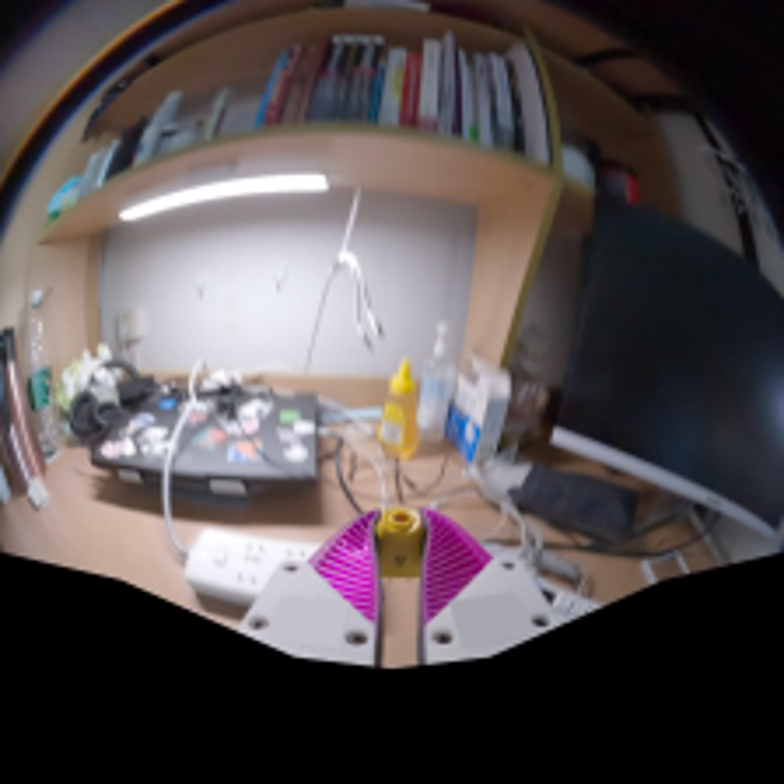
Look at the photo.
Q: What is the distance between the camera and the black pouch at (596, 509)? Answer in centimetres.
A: 31.3
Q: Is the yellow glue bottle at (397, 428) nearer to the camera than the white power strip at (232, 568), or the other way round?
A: white power strip
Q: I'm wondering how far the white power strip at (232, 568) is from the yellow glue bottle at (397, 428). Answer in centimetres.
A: 31.3
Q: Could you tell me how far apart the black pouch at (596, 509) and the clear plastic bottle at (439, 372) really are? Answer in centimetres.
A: 33.1
